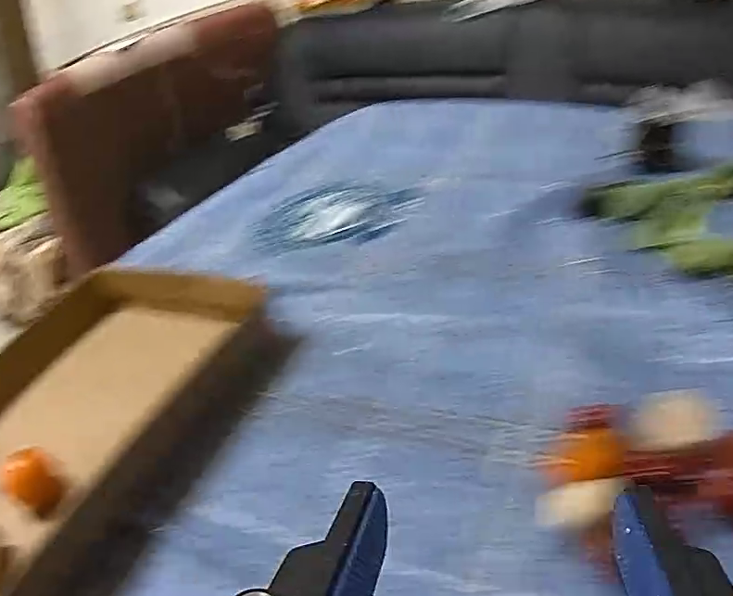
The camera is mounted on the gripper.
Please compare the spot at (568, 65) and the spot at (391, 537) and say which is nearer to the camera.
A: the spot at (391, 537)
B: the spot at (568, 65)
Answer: A
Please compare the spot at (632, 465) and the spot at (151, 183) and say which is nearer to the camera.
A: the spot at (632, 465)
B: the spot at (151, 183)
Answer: A
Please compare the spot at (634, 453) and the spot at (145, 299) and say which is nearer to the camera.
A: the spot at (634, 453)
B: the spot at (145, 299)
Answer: A
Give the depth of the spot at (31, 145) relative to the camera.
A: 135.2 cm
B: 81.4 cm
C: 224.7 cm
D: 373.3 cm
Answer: A
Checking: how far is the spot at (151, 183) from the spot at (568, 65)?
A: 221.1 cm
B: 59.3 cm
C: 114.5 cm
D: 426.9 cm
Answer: C
